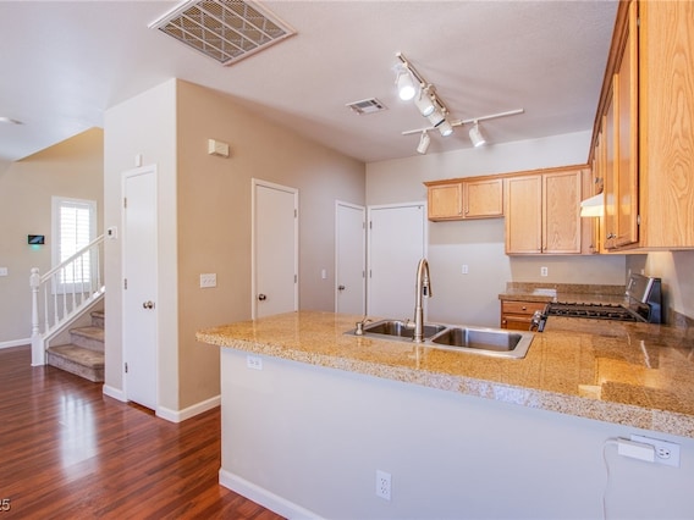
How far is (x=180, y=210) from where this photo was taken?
3016mm

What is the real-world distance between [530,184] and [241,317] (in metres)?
3.47

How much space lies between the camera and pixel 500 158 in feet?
15.7

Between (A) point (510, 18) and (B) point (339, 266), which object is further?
(B) point (339, 266)

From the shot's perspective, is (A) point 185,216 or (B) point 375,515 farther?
(A) point 185,216

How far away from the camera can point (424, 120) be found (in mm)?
3910

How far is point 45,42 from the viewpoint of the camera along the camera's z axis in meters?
2.40

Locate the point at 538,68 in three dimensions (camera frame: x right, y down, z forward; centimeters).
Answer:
(143, -143, 290)

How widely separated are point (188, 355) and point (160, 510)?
129 centimetres

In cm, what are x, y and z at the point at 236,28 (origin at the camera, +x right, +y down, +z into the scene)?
(-68, -143, 231)

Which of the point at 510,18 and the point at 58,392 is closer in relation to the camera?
the point at 510,18

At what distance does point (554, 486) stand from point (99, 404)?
3.62 metres

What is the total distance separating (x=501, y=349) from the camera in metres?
2.03

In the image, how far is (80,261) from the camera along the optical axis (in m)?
5.76

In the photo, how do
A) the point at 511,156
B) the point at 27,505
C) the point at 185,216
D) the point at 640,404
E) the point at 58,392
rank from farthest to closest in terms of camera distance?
1. the point at 511,156
2. the point at 58,392
3. the point at 185,216
4. the point at 27,505
5. the point at 640,404

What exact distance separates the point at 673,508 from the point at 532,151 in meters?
4.17

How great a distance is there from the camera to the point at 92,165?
606 centimetres

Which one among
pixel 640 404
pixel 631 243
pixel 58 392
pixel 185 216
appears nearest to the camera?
pixel 640 404

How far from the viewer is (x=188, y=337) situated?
308 centimetres

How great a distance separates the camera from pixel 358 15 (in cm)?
221

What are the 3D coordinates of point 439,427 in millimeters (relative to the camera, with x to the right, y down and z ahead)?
(368, 674, 1538)

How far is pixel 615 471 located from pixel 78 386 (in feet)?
14.8

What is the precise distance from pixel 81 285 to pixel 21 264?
2.70 ft
